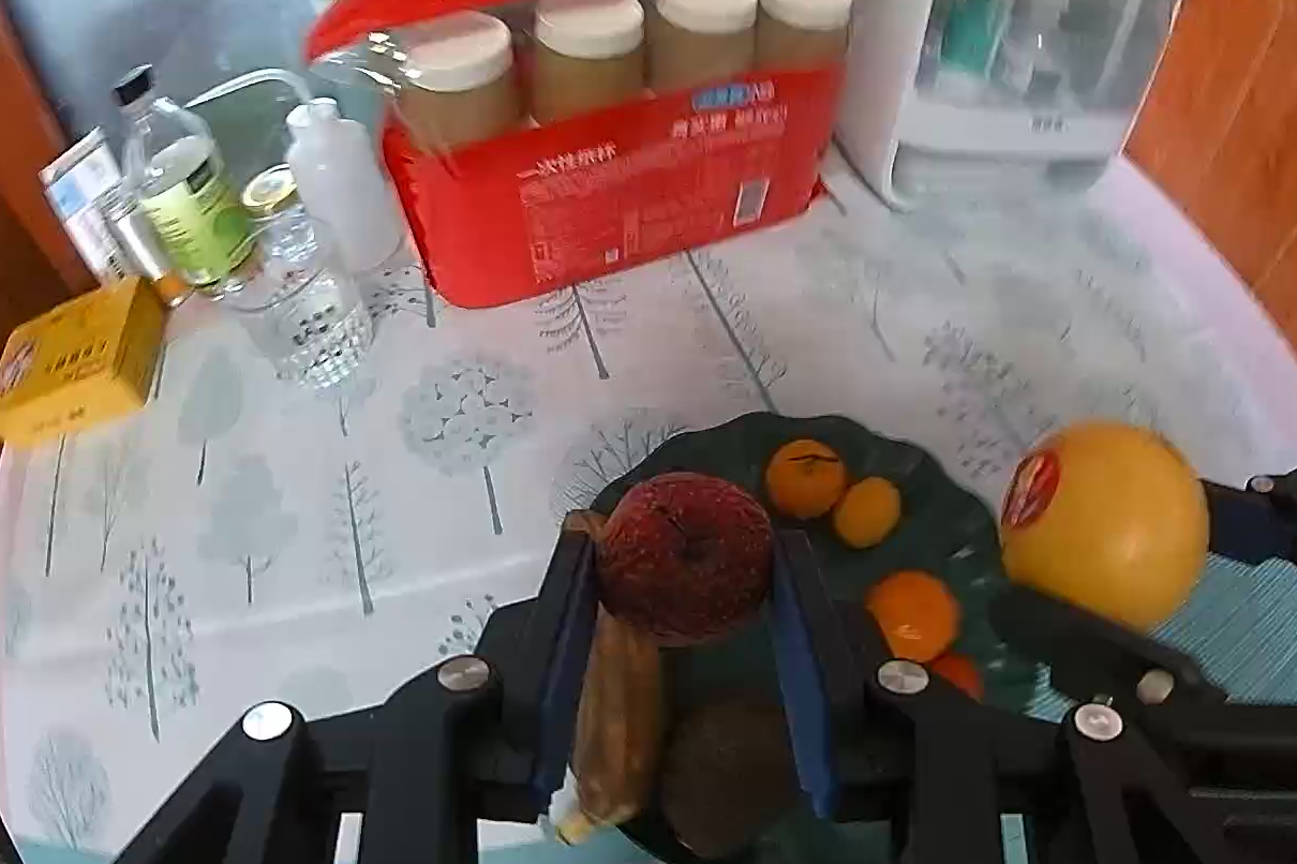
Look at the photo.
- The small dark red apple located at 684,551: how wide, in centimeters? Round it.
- Around 3 cm.
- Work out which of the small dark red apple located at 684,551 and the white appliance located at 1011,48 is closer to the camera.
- The small dark red apple.
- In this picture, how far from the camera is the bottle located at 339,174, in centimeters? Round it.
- Around 39 cm.
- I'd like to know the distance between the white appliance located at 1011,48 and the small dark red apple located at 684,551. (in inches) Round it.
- Around 18 in.
